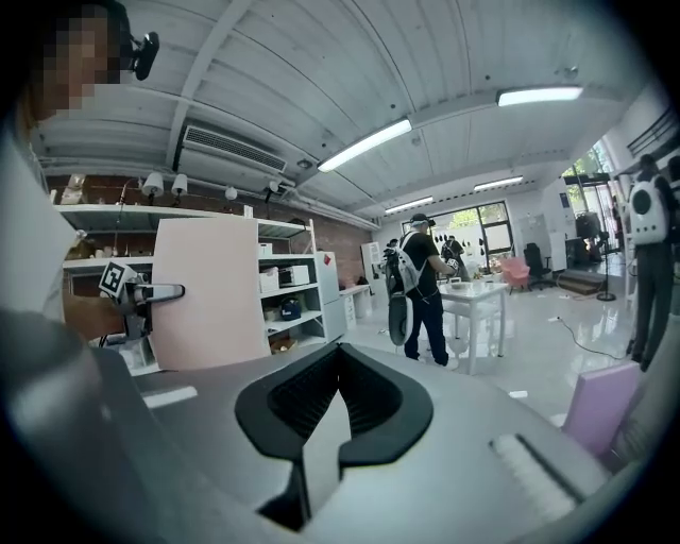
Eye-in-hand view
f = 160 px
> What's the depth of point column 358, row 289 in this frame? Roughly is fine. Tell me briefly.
Somewhere near 327 cm.
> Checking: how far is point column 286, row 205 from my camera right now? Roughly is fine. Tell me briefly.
About 288 cm.
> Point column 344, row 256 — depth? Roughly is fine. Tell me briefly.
Estimated at 416 cm.
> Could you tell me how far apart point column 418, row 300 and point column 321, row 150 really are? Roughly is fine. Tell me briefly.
Around 234 cm.
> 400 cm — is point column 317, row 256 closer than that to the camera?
Yes.
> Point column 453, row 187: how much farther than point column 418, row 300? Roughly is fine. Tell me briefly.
Point column 453, row 187 is 182 cm farther back.
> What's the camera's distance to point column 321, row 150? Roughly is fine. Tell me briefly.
Point column 321, row 150 sits about 206 cm away.
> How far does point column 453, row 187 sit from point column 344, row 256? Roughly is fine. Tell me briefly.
I'd say 319 cm.
